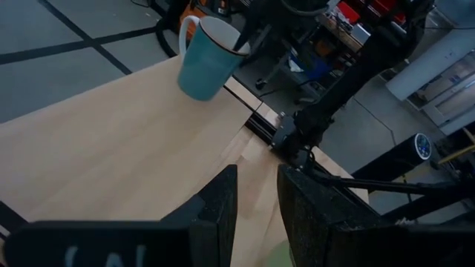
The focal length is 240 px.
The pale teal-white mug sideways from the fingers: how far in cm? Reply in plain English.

For the fingers to line up with the pale teal-white mug, the hand should shift 5.5 cm left.

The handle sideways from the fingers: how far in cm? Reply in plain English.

For the fingers to line up with the handle, the hand should shift 8.0 cm left.

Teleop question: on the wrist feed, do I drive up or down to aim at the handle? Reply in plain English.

Pointing the TCP at the handle means moving it in the image up.

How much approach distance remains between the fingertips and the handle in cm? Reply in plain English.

The approach-axis offset between the TCP and the handle is 30.7 cm.

